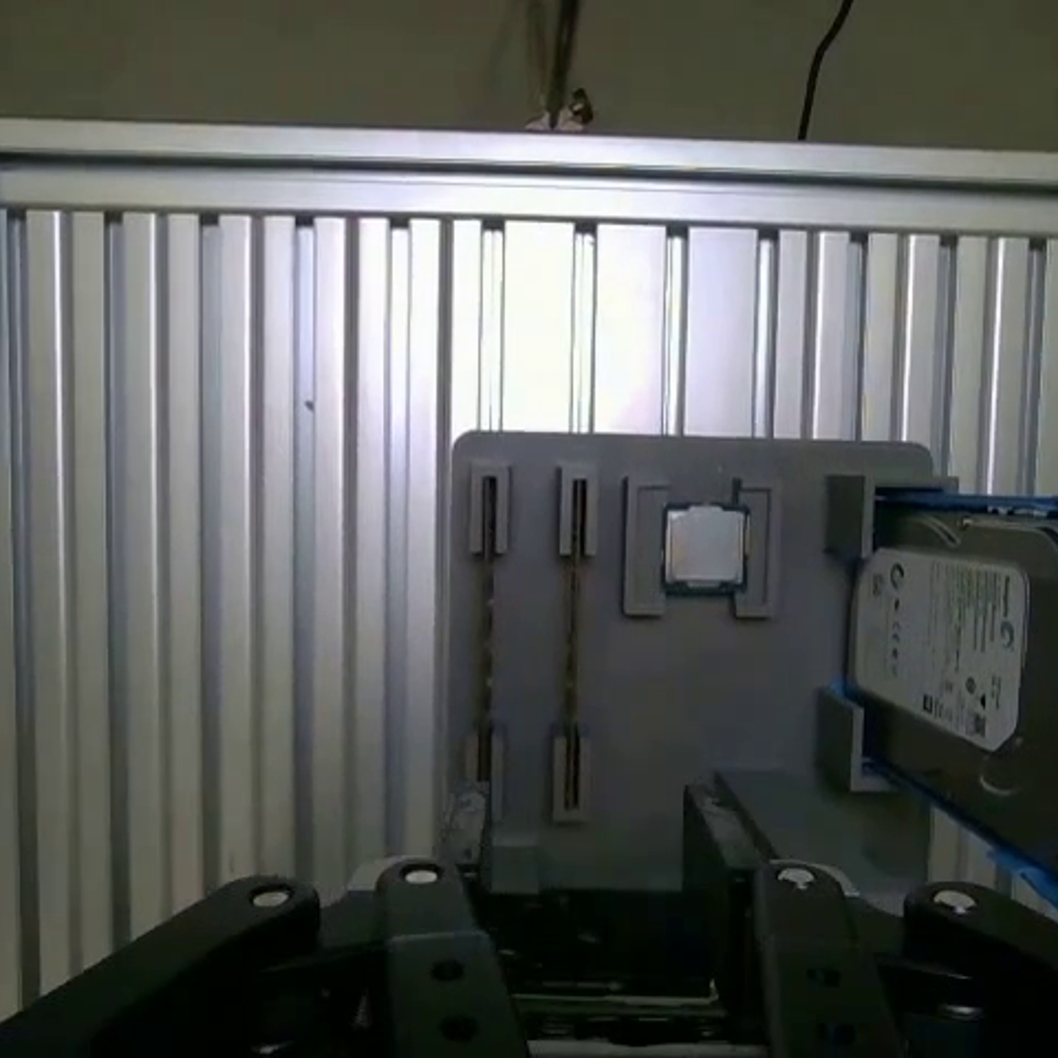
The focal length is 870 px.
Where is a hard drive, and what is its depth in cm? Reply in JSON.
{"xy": [1001, 682], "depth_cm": 26.4}
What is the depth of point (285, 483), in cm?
37.0
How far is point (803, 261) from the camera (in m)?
0.371
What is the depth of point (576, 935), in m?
0.325
